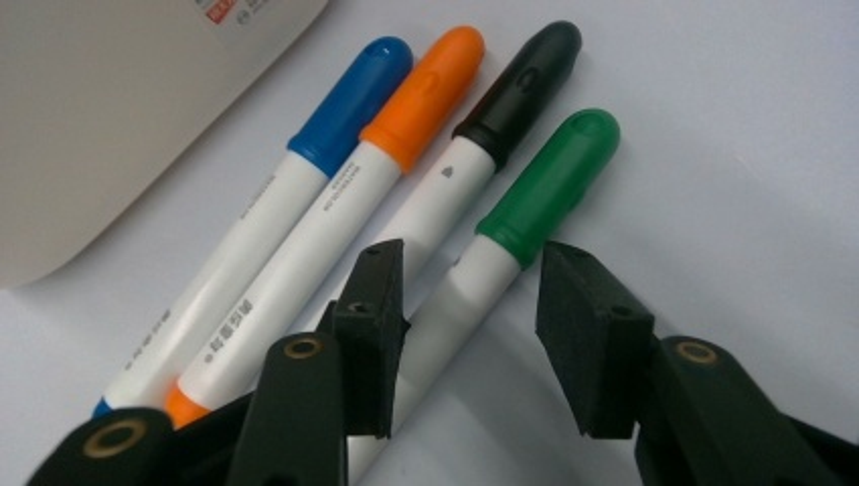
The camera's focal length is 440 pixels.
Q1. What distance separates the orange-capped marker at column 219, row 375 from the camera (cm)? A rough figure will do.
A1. 11

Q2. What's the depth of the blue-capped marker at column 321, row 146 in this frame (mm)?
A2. 124

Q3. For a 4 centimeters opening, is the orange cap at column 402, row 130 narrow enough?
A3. Yes.

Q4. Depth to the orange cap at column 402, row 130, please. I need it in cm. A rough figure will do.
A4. 12

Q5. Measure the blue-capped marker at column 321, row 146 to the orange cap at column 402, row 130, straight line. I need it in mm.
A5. 23

